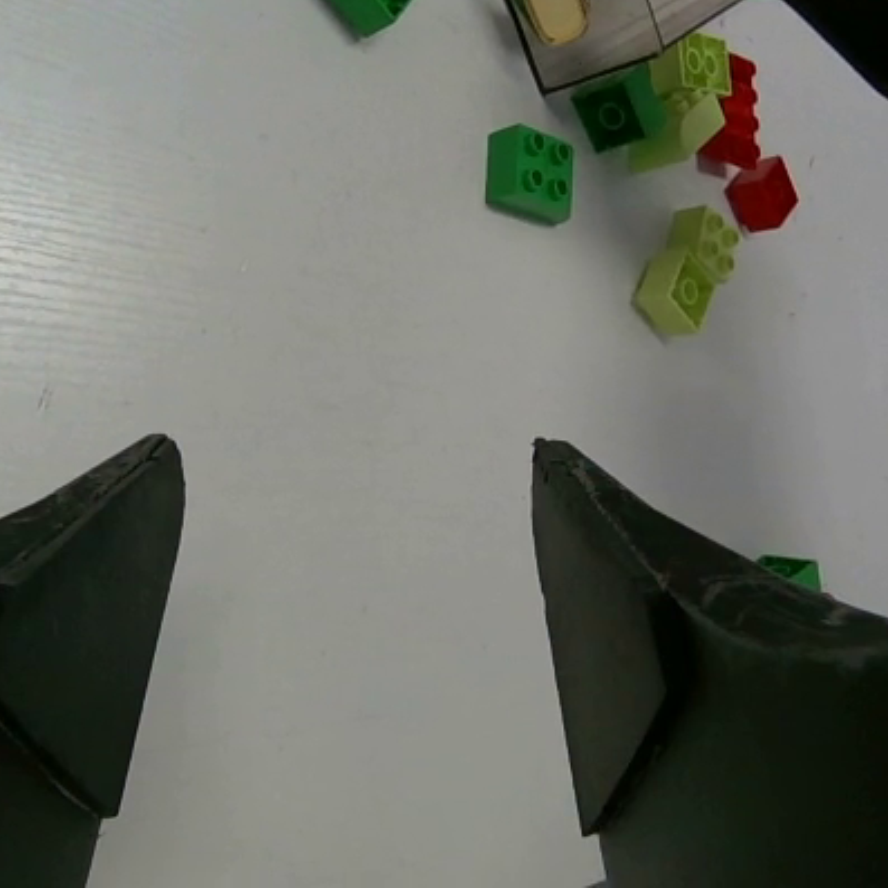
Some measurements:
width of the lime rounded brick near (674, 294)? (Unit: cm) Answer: 4.2 centimeters
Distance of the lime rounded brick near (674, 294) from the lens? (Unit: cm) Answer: 44.6 centimeters
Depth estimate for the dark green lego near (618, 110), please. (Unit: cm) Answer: 41.9 centimeters
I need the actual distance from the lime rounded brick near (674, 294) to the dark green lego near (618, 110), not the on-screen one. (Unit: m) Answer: 0.097 meters
